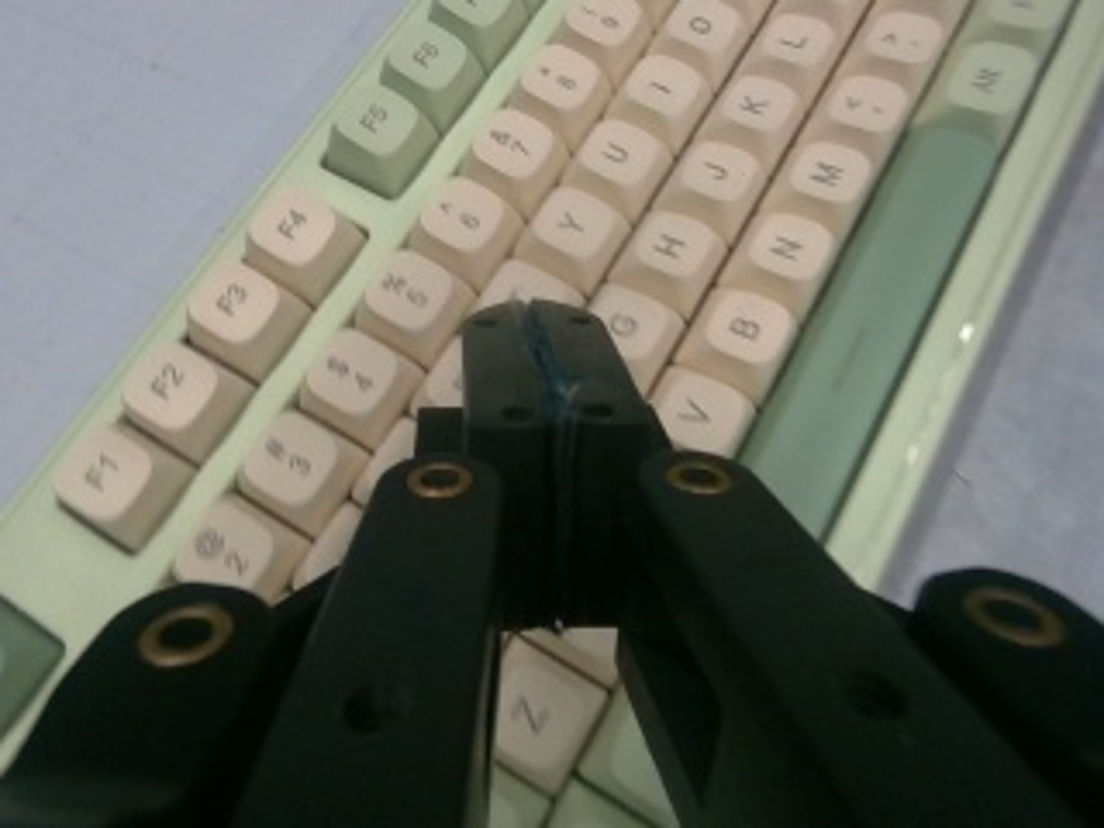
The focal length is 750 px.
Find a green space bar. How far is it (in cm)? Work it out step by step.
Location: (819, 419)
Endpoints: (821, 298), (912, 341)
Size in the image = √((912 − 821)² + (341 − 298)²) = 101 px
Actual size ≈ 1.7 cm
Depth = focal length × actual size / size in the image = 750 × 1.7 / 101 = 12.6 cm
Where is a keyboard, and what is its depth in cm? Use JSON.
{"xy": [753, 174], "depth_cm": 14.5}
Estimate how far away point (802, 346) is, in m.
0.136
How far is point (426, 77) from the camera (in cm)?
15.4
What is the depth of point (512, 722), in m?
0.114
